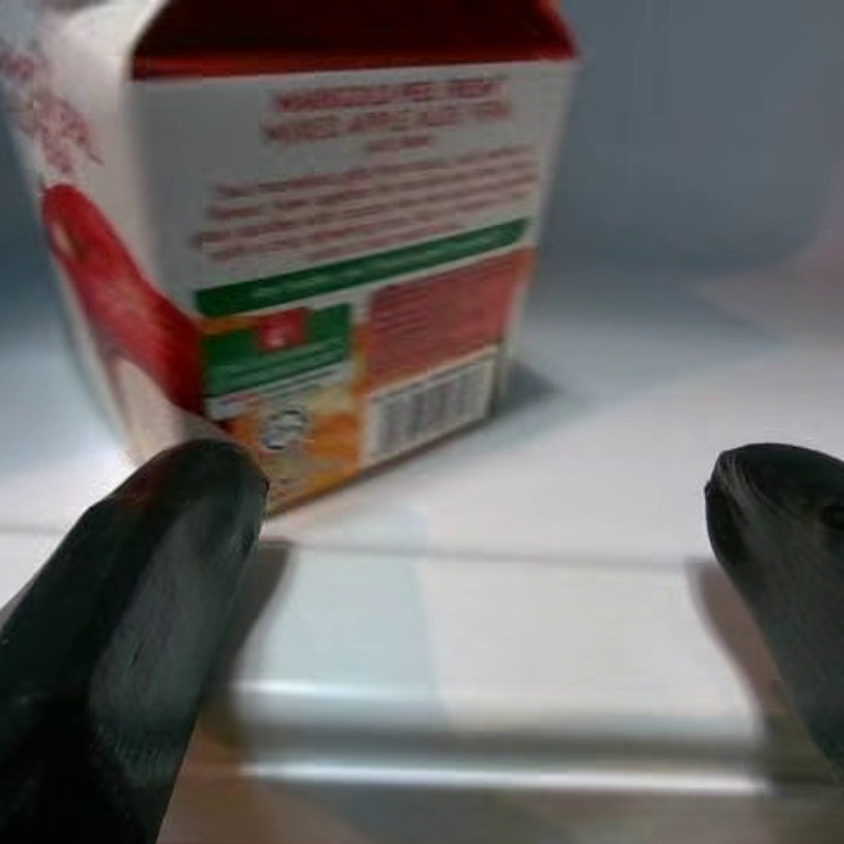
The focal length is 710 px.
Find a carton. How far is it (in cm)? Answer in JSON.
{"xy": [324, 264], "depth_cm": 10.3}
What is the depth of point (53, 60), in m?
0.093
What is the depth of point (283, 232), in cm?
9.6
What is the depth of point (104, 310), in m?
0.112
